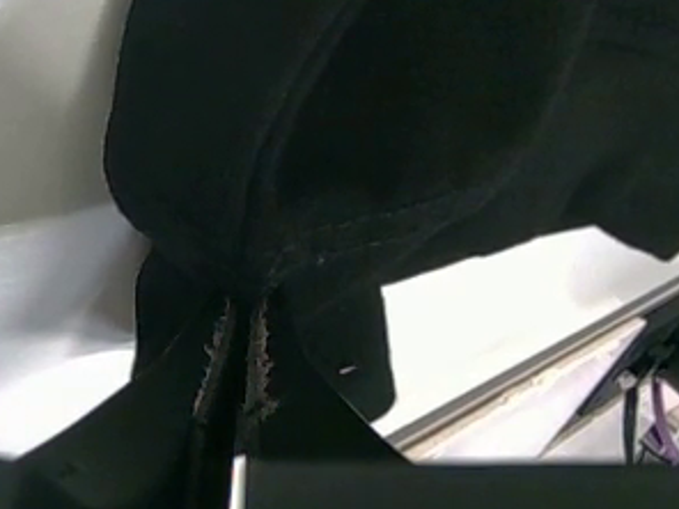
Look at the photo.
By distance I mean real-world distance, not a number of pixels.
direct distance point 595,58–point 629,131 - 46 millimetres
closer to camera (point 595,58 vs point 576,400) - Point 595,58
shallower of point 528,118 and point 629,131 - Point 528,118
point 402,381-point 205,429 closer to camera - Point 205,429
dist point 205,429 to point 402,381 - 226 millimetres
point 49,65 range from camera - 122 millimetres
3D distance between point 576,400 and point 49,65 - 434 millimetres
